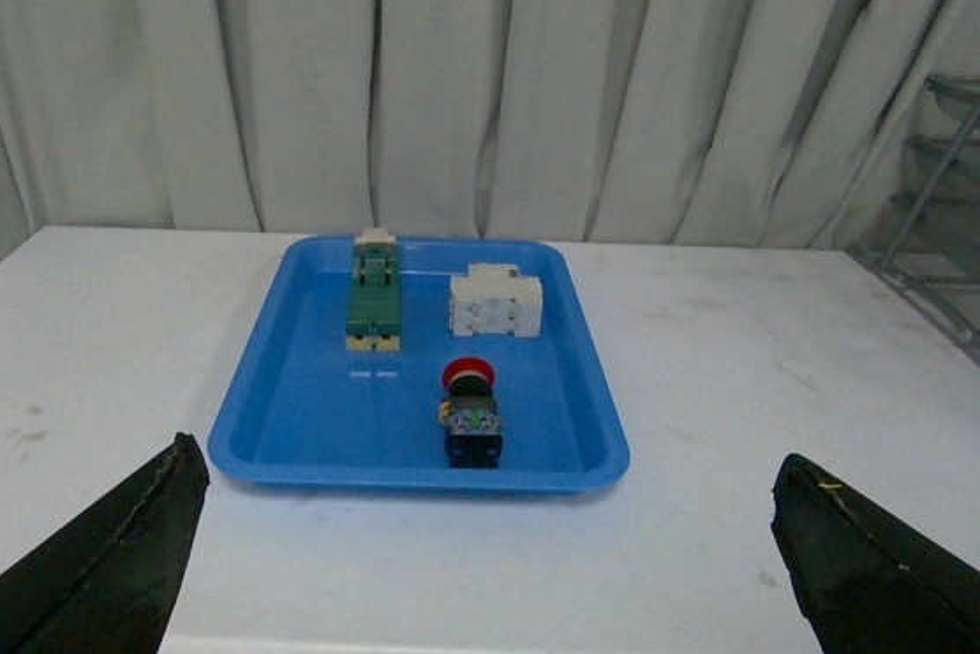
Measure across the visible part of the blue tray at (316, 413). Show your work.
Real span ≈ 25.9 cm
Edge pixels: (242, 359), (602, 369)
Apparent span = √((602 − 242)² + (369 − 359)²) = 360 px
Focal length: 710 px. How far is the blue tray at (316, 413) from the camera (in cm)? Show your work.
Depth = focal length × real span / apparent span = 710 × 25.9 / 360 = 51.1 cm
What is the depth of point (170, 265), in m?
0.704
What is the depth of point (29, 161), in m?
0.725
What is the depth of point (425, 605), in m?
0.376
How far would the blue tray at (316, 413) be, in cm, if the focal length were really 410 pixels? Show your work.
Depth = focal length × real span / apparent span = 410 × 25.9 / 360 = 29.5 cm
